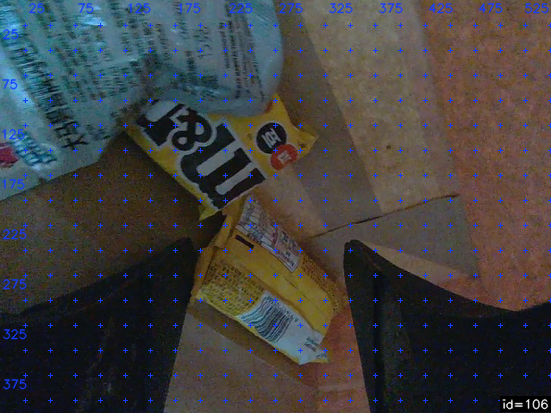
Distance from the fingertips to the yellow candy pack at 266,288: 1.0 inches.
